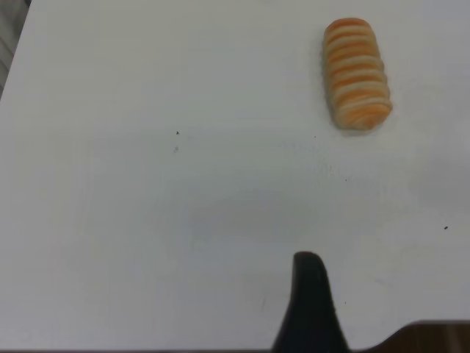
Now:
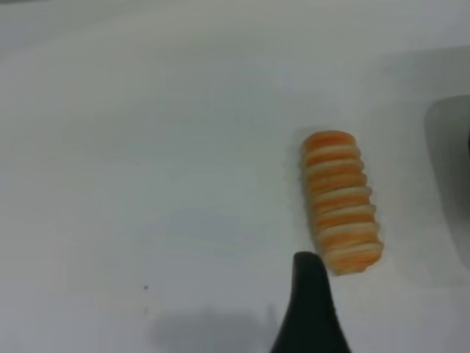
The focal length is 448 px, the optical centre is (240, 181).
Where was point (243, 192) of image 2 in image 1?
[268, 71]
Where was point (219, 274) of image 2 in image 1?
[242, 130]
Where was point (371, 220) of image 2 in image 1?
[383, 83]
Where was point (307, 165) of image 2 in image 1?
[327, 45]
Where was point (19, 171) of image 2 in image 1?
[75, 46]
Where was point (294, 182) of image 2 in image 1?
[314, 66]
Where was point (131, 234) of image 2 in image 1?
[166, 97]
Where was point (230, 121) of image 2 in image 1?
[261, 20]
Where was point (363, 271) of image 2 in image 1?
[372, 128]
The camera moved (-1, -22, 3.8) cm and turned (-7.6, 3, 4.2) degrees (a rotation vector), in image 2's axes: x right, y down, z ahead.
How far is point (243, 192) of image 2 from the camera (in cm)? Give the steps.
In image 1: (268, 71)
Lens distortion: small
Without the rotation = (268, 71) rotated by (7.6, -3, -4.2) degrees = (234, 5)
Shift in y = 5 - 192 = -187 px
Pixels from centre = 5 - 181 = -176 px
Depth = (focal length × move down - pixels from centre × move ahead) / shift = (448 × (-22) - (-176) × 3.8) / (-187) = (-9856 - (-668.8)) / (-187) = -9187.2 / (-187) = 49.1 cm
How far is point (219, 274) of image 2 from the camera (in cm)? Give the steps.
In image 1: (242, 130)
Lens distortion: small
Without the rotation = (242, 130) rotated by (7.6, -3, -4.2) degrees = (212, 69)
Shift in y = 69 - 274 = -205 px
Pixels from centre = 69 - 181 = -112 px
Depth = (focal length × move down - pixels from centre × move ahead) / shift = (448 × (-22) - (-112) × 3.8) / (-205) = (-9856 - (-425.6)) / (-205) = -9430.4 / (-205) = 46.0 cm
